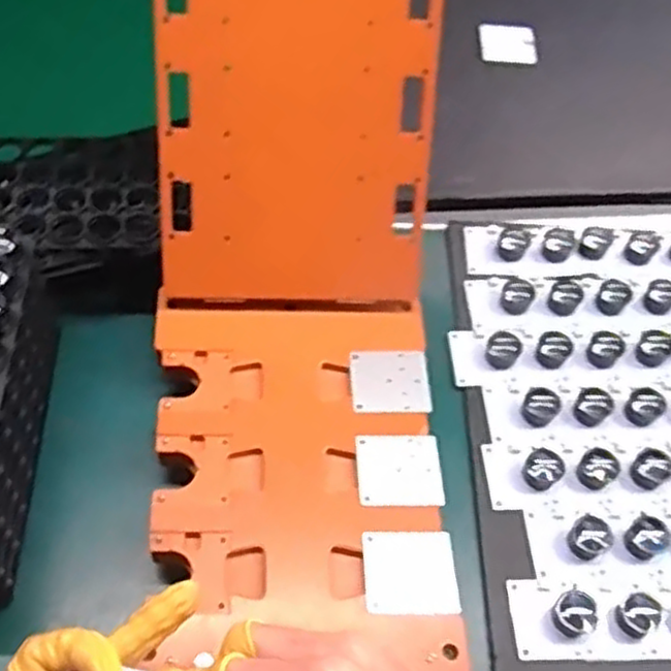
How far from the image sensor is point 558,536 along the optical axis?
457 millimetres

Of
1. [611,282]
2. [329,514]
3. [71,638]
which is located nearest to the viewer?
[71,638]

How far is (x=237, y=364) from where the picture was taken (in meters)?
0.478

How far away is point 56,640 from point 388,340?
0.273 metres

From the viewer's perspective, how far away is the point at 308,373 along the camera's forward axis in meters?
0.479

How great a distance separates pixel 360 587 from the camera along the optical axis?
1.319ft

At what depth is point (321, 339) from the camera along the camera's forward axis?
1.618 ft

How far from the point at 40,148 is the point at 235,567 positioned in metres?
0.317

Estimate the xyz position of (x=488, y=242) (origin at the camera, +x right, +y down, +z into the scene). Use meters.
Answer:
(0.111, -0.066, 0.596)

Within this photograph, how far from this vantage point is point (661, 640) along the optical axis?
425mm

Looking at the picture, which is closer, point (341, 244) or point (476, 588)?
point (476, 588)

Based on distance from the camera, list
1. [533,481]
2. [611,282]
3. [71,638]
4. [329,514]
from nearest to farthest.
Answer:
[71,638] → [329,514] → [533,481] → [611,282]

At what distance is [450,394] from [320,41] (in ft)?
0.750

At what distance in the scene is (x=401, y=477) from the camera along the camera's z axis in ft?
1.443

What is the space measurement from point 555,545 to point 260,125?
0.983ft

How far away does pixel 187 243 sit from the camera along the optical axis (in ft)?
1.578

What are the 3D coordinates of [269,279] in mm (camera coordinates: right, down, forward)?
(-43, -33, 492)

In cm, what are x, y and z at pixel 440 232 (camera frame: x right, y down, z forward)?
(7.6, -7.4, 60.1)

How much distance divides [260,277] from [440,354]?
0.133m

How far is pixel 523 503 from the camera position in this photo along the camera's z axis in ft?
1.539

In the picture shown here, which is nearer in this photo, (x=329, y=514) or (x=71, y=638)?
(x=71, y=638)

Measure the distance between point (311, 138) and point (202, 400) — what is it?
0.167 metres

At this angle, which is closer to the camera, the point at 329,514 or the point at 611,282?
the point at 329,514
